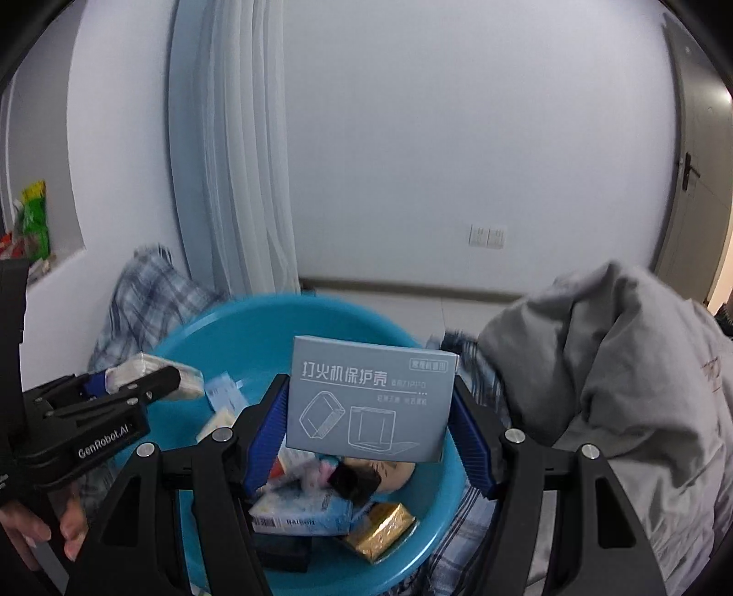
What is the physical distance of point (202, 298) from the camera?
0.428 m

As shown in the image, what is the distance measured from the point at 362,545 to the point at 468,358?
25.9 centimetres

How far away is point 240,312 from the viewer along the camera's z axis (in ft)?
1.069

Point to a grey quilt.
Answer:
(619, 367)

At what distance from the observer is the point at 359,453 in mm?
97

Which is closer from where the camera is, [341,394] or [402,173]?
[341,394]

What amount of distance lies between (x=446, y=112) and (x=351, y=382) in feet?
3.812

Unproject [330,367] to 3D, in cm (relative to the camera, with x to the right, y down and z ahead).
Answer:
(-1.3, 2.3, 10.3)

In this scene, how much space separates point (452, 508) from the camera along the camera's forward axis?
0.170 m

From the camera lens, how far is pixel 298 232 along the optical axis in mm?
1271

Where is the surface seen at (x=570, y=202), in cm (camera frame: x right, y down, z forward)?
(95.6, -48.7, 98.8)

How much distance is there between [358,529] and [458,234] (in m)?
1.210

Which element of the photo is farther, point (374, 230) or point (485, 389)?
point (374, 230)

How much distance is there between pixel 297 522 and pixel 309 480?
52 mm

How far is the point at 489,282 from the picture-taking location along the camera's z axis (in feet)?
4.282

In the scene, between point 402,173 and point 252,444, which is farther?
point 402,173

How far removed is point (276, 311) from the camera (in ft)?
1.120

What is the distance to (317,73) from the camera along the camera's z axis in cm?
83.2
